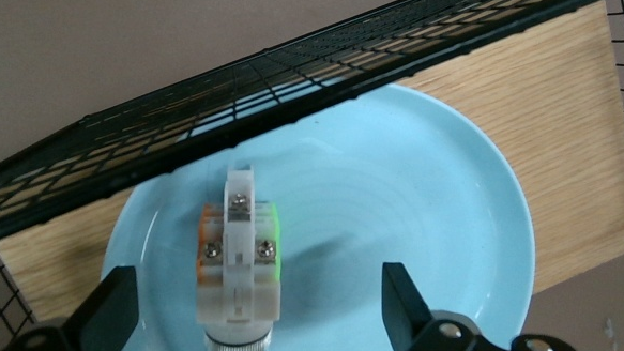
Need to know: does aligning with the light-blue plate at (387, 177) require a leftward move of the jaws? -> no
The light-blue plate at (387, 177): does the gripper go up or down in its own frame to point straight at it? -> up
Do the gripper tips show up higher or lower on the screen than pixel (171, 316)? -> higher
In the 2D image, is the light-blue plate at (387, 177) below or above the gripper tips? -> above
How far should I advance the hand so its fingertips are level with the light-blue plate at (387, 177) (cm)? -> 2.5
